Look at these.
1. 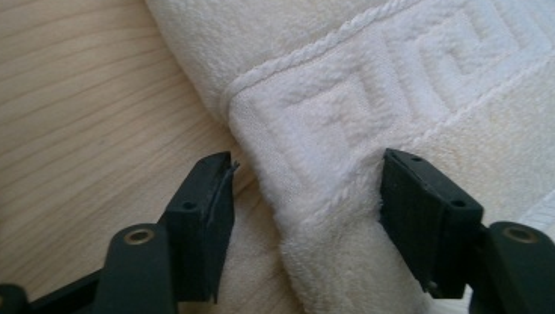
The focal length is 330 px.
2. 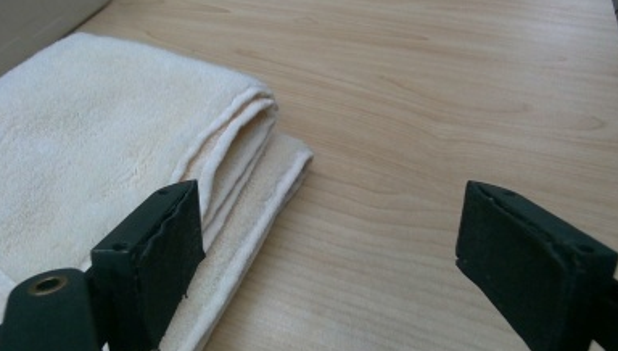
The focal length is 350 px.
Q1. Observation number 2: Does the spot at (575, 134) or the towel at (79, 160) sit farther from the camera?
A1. The spot at (575, 134)

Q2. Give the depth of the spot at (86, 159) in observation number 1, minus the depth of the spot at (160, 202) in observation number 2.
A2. 0.027 metres

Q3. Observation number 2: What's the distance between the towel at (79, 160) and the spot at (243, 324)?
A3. 0.105 metres

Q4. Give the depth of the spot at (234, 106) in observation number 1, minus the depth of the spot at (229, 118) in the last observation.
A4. -0.067 metres

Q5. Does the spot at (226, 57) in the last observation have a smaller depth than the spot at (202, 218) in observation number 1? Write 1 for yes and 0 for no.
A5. 0

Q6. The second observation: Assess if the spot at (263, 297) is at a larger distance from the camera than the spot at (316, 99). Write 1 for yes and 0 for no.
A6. 0

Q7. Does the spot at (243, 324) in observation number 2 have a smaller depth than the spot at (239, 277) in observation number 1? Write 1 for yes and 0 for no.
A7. 0

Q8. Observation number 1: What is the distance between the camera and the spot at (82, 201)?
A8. 0.102 metres

